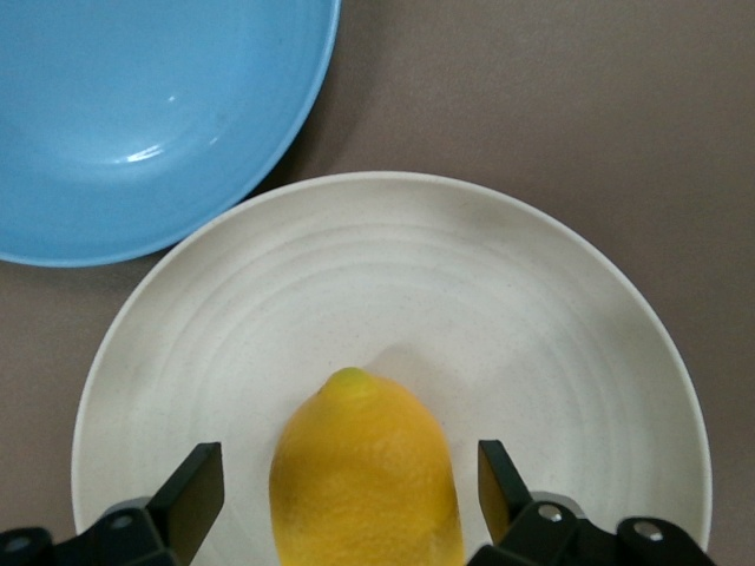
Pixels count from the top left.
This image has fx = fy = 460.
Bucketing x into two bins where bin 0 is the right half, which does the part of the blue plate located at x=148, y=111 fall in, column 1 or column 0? Column 1.
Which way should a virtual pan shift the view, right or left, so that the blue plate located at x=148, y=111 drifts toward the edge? Right.
